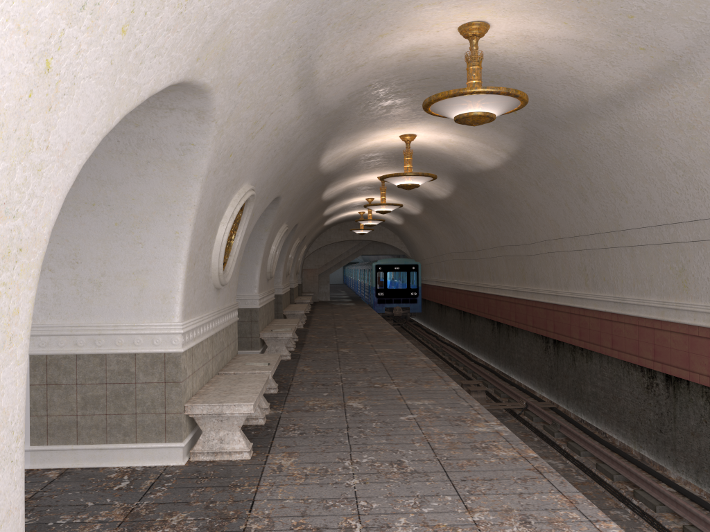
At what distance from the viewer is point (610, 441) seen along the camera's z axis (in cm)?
944

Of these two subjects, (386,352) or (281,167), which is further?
(386,352)

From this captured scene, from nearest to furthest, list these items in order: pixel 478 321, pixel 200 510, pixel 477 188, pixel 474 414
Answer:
pixel 200 510 → pixel 474 414 → pixel 477 188 → pixel 478 321

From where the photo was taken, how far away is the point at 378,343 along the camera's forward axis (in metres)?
13.7

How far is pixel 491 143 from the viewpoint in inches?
401

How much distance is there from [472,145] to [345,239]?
63.8 ft

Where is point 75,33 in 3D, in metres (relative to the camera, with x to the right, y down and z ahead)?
(-1.04, -0.86, 2.28)

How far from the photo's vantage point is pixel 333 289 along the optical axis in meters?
50.5

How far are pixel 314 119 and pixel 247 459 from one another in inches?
157

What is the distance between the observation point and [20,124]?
86.3 inches

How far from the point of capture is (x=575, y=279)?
10648 mm

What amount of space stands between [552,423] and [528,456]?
501 cm

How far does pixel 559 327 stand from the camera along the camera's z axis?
37.7ft

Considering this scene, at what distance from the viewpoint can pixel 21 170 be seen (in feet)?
7.52

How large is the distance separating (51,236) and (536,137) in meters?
6.58

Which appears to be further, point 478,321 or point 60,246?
point 478,321

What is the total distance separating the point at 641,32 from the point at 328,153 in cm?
565

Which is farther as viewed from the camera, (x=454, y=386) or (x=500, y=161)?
(x=500, y=161)

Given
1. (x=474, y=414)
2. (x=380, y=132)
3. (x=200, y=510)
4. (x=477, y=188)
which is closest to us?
(x=200, y=510)

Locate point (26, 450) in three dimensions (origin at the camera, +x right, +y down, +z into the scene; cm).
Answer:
(-280, 158, 525)

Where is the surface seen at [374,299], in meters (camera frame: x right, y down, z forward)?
(0.84, 1.48, 26.99)

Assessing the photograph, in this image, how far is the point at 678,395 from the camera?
7.77m

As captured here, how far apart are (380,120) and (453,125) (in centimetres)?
130
